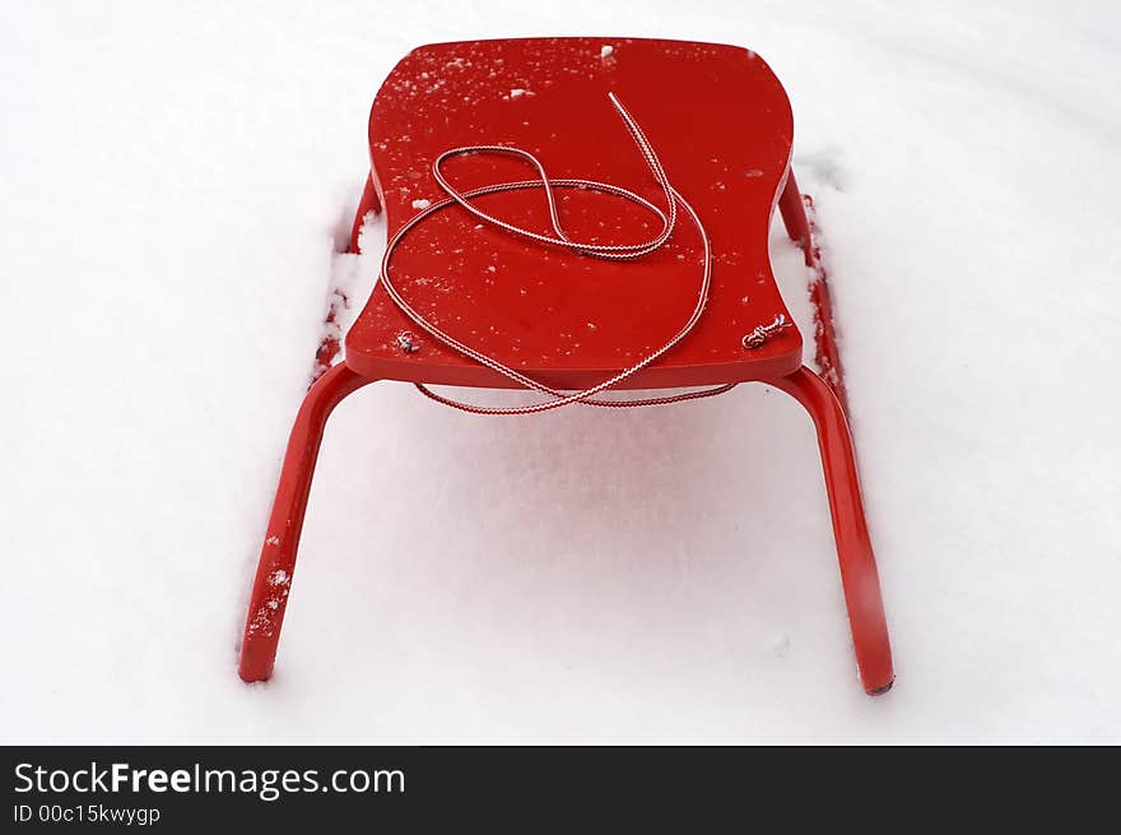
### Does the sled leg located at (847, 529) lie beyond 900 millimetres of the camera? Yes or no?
yes

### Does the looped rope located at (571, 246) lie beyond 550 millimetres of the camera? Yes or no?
yes

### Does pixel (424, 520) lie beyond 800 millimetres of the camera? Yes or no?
yes

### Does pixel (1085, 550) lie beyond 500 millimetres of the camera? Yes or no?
yes

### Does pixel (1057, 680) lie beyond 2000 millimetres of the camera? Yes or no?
no

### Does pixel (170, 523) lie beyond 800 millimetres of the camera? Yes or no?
yes

